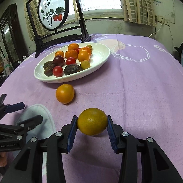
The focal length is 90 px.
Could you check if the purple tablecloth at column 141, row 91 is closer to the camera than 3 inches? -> nope
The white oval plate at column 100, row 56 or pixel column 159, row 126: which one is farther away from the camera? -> the white oval plate at column 100, row 56
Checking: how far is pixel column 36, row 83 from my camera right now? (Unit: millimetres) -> around 243 millimetres
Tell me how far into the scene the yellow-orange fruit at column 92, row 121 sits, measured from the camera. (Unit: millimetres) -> around 97 millimetres
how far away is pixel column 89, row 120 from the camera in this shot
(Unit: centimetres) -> around 9.9 centimetres
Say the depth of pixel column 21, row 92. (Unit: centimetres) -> around 23.0 centimetres
